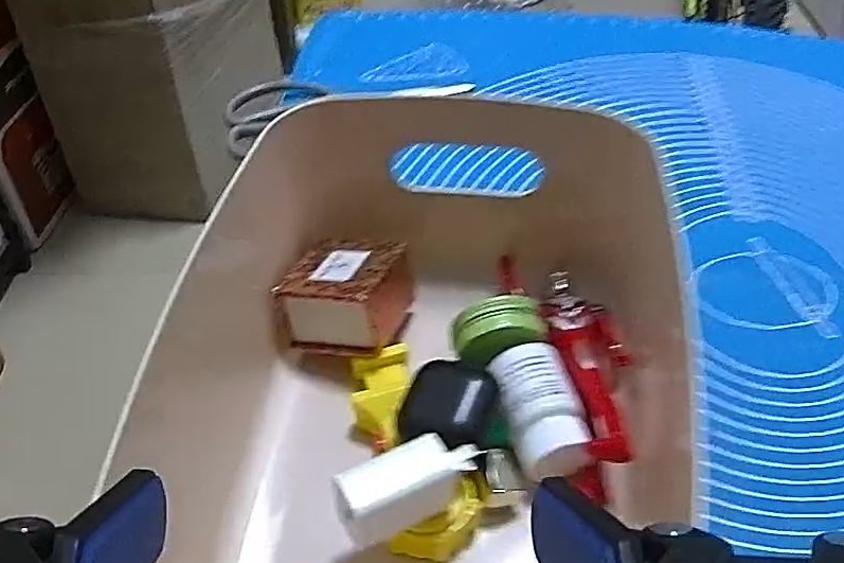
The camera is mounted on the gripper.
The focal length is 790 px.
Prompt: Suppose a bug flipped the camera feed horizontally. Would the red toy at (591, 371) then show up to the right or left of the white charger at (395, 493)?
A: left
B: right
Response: A: left

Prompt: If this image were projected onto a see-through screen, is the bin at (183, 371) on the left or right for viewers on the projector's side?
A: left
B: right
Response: A: left

